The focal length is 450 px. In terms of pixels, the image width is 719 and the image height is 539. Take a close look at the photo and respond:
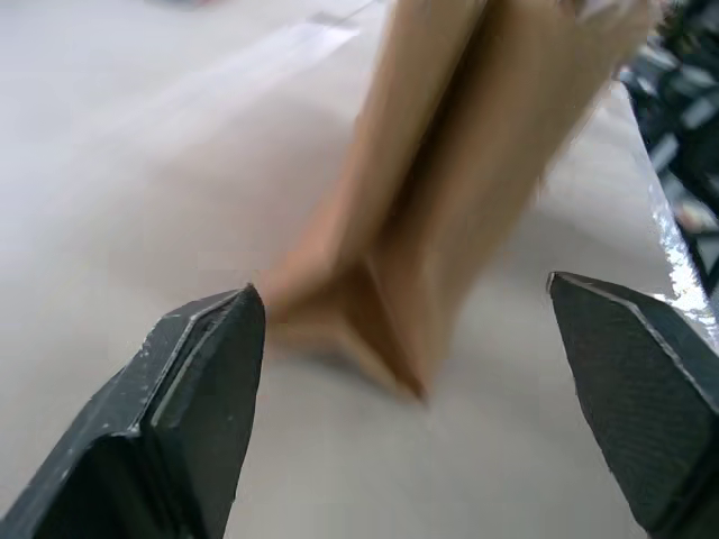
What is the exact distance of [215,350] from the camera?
0.225ft

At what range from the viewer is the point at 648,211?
349 mm

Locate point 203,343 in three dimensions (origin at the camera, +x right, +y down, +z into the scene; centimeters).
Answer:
(-2.4, 1.1, 6.9)

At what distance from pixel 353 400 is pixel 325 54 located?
0.337 meters

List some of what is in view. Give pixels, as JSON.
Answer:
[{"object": "bag", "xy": [449, 168]}]

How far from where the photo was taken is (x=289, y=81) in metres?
0.338

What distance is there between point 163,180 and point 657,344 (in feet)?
0.711

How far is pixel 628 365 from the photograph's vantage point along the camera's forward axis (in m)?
0.072

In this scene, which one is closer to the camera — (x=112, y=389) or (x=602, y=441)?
(x=112, y=389)

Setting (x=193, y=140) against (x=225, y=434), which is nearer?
(x=225, y=434)

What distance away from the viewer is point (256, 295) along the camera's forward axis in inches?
3.80

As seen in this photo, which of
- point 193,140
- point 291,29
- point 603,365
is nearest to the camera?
point 603,365

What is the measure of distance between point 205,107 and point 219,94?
0.83 inches

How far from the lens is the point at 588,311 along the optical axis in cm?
8.6

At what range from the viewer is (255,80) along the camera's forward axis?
32.6 centimetres

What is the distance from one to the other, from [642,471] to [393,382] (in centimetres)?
9.8

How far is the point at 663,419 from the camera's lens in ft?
0.210

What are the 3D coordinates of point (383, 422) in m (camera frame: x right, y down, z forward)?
(0.008, 0.051, 0.150)
